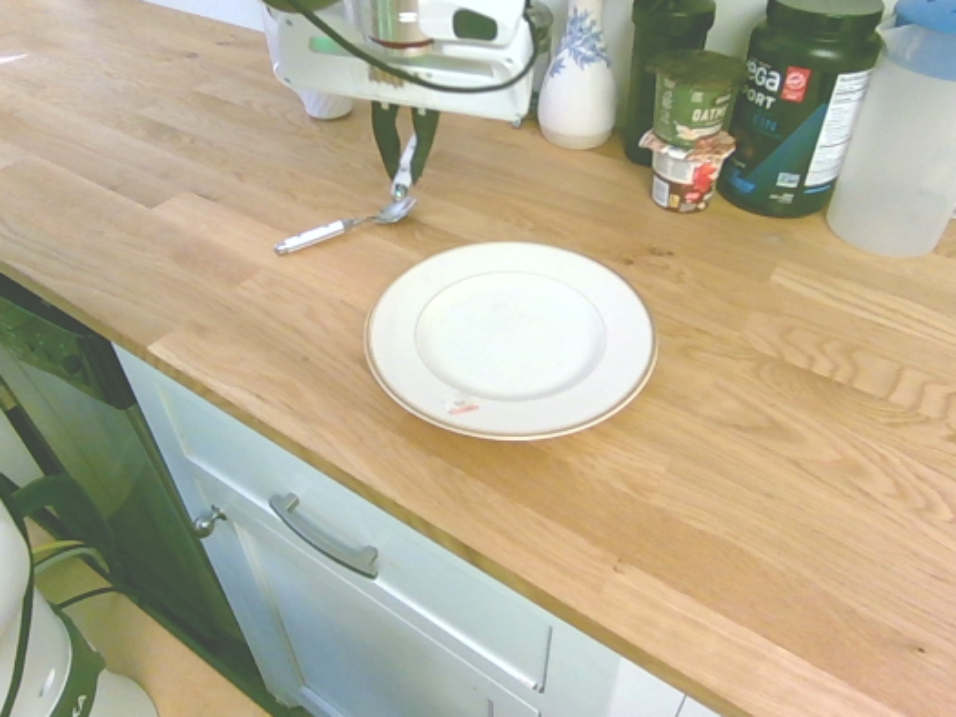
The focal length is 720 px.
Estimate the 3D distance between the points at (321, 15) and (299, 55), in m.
0.043
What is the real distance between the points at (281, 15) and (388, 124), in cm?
11.8
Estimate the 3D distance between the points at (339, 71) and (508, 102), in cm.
13.3
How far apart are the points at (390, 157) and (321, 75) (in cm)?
9.5
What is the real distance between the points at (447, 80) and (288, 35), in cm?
12.2
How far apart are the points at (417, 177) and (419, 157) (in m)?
0.024
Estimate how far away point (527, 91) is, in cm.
53.5
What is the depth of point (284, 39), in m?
0.537
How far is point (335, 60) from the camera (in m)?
0.545
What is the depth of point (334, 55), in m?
0.541
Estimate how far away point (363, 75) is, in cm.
55.1
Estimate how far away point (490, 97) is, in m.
0.545
